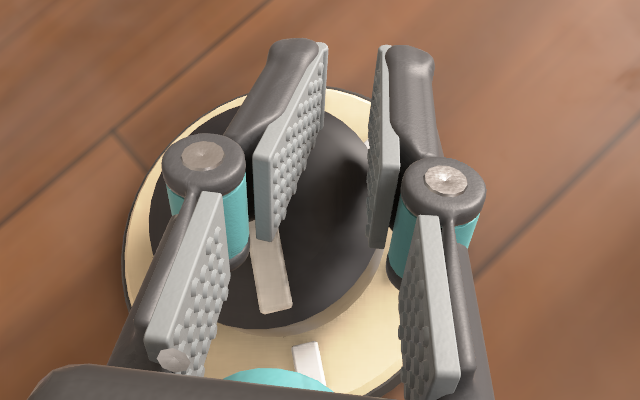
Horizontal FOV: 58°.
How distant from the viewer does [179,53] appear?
0.223 m

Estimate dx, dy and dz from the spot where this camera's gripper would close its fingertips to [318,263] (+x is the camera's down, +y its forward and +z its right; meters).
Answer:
(0.035, 0.010, -0.004)

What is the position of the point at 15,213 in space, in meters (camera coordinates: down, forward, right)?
(0.005, 0.211, -0.111)

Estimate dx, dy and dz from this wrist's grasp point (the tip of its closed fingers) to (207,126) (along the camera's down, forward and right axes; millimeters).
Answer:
(-2, 32, -37)

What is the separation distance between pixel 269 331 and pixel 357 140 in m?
0.057

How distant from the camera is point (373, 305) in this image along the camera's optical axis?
0.171 metres

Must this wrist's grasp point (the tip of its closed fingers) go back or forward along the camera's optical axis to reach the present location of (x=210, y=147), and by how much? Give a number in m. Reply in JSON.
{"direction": "back", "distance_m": 0.030}

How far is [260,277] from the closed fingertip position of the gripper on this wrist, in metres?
0.043

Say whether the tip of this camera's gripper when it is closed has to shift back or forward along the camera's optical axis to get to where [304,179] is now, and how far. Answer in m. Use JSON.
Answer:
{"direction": "forward", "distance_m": 0.018}

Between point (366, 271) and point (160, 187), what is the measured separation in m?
0.062

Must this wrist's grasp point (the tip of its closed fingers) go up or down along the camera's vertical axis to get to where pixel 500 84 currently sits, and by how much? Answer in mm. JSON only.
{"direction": "up", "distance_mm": 21}

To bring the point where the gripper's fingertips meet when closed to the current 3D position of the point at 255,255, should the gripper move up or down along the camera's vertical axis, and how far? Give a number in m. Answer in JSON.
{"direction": "down", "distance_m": 0.033}

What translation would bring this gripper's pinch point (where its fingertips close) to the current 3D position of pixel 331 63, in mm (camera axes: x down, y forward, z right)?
(-31, 77, 0)

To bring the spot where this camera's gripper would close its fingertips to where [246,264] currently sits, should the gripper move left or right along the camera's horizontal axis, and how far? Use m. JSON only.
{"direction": "left", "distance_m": 0.023}

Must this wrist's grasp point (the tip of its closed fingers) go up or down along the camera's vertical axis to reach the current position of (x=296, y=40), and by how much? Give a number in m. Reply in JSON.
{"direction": "up", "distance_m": 0.018}

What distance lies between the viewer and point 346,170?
0.500ft

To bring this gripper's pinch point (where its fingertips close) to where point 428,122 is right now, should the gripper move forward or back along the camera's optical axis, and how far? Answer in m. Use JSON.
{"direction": "back", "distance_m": 0.019}

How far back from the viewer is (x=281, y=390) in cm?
3.7

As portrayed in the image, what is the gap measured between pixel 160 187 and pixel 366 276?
0.206 ft

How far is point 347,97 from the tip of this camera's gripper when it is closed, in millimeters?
62
